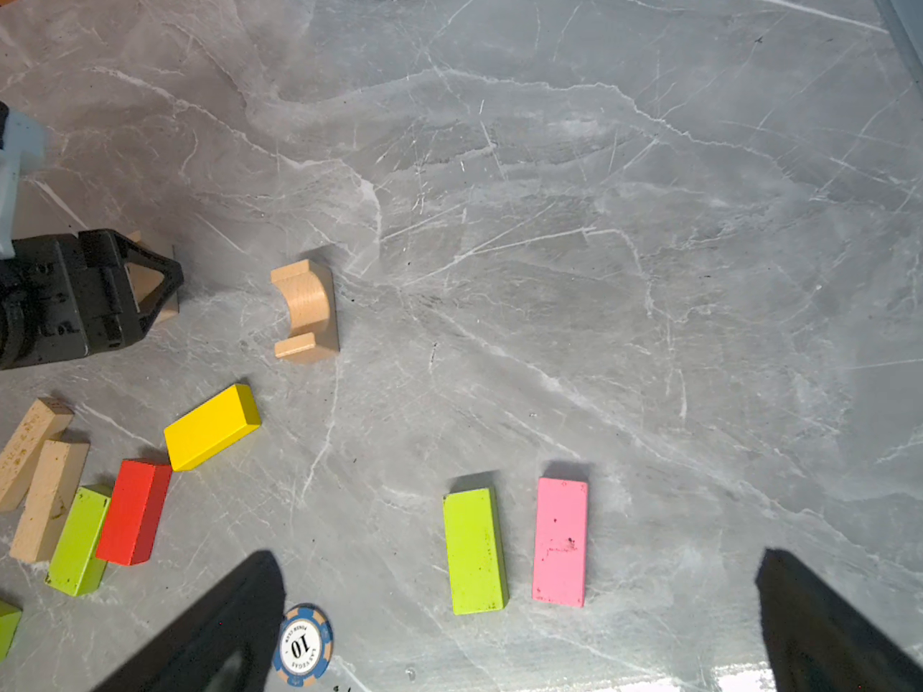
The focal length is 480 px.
Q1. Identify whether the end effector should move up or down in the wrist image to point at the round token at column 301, row 658.
[A] down
[B] up
A1. [A]

Q2. Would the gripper have to move left or right to meet the pink block at column 560, row 520?
[A] right
[B] left
A2. [A]

Q3. Is the lime green block at column 469, row 508 positioned less than 100 mm from the arm's fingertips?
[A] Yes
[B] No
A3. [B]

Q4. What is the lateral distance, with direction, from the gripper tips to the round token at column 301, row 658?
[A] 129 mm right
[B] 129 mm left
A4. [B]

Q5. Question for the scene: gripper goes 200 mm ahead in its facing direction — is the pink block at column 560, row 520 still beyond it?
[A] No
[B] Yes
A5. [A]

Q6. How far is the round token at column 301, row 658 beyond where the jaws currently end, along the gripper axis?
[A] 165 mm
[B] 110 mm
A6. [B]

